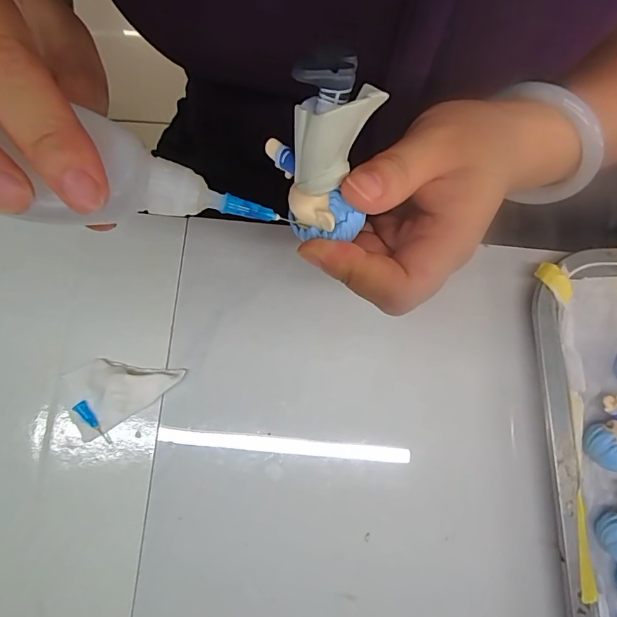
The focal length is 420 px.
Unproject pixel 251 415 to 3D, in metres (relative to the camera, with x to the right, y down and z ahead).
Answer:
(-0.035, 0.065, 0.256)

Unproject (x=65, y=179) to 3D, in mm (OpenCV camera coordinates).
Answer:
(-63, -33, 110)

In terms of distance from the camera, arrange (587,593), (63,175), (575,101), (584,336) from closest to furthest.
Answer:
(63,175), (575,101), (587,593), (584,336)

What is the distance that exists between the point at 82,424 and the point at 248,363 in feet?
0.331

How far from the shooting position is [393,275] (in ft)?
0.460

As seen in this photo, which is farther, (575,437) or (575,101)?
(575,437)

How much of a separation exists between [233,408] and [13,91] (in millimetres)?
192

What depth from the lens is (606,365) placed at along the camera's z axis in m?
0.260

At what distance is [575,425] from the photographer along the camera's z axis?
24.1cm

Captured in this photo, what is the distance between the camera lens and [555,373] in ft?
0.792

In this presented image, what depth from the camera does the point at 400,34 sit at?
0.553ft

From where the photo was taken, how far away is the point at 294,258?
267mm

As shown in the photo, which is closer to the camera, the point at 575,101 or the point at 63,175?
the point at 63,175

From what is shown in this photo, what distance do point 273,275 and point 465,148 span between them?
0.144 meters

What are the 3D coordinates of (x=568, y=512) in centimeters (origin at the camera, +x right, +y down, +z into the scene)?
(14.1, 11.0, 22.9)

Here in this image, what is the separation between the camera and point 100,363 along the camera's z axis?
25.4cm

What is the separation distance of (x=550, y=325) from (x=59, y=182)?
0.252m

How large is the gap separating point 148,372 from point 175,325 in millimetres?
33

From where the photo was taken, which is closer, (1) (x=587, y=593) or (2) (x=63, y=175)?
(2) (x=63, y=175)

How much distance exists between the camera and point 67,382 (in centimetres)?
25.2

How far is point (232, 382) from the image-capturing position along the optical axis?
0.850 ft

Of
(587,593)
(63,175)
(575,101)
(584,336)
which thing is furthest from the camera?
(584,336)

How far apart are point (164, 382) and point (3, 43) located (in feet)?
0.602
